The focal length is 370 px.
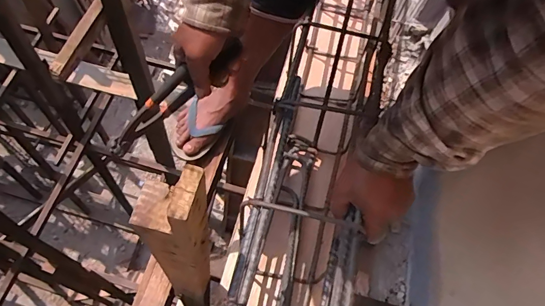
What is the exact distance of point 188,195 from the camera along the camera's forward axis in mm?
300

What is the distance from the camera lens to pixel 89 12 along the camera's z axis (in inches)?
40.13

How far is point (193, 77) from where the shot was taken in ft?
1.486

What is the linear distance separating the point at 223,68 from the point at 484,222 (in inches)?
19.30

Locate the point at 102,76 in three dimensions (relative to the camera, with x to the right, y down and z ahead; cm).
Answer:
(-101.9, -45.6, 212.2)

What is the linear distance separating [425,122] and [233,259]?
49.6 cm

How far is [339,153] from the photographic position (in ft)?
2.894

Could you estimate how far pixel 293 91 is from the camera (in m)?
0.558

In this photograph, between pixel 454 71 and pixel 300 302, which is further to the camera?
pixel 300 302

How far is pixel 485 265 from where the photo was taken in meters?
0.609

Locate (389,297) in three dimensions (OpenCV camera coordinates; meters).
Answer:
(0.251, 0.319, 0.844)

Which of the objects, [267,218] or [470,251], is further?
[470,251]

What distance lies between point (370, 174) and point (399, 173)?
0.037 meters

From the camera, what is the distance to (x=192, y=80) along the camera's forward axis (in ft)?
1.497

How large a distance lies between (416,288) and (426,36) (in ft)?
2.492

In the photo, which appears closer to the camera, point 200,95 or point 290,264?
point 200,95

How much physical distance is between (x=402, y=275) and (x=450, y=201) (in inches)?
8.42

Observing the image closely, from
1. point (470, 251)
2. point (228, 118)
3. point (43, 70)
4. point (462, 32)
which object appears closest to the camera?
point (462, 32)

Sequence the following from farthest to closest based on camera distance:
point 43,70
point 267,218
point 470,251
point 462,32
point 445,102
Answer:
point 43,70, point 470,251, point 267,218, point 445,102, point 462,32

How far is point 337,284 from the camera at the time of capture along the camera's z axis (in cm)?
45.5

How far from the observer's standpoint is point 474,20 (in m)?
0.334

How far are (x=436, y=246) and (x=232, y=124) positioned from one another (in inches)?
20.22

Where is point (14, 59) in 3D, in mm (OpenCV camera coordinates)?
(-1564, -566, 2088)
